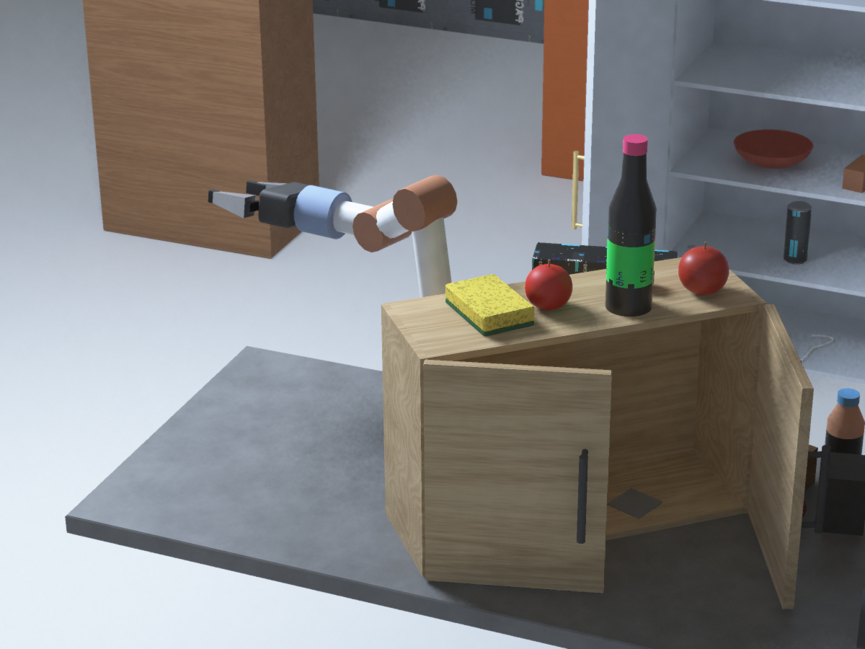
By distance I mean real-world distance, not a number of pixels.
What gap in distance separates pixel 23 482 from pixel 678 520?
176.4cm

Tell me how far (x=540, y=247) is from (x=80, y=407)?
179.1cm

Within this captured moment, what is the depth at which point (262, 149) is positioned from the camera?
4.774m

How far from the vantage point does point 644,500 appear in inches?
104.89

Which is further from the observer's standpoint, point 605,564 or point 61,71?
point 61,71

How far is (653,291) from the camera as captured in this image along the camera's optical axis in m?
2.546

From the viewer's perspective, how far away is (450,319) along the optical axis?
2.479 metres

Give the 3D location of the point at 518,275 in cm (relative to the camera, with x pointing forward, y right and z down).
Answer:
(481.3, 21.3, -12.2)

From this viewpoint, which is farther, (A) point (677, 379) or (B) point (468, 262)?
(B) point (468, 262)

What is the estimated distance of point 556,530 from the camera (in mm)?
2449

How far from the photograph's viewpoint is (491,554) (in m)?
2.479

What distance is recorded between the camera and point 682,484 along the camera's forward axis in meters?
2.705

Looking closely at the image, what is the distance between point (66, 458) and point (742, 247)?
5.183ft

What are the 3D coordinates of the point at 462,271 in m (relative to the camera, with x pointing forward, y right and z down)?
(4.834, 0.074, -0.132)

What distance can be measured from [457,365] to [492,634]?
3.991ft

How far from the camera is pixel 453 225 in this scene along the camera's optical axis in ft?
16.692

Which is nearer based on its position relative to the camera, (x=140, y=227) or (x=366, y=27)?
(x=140, y=227)
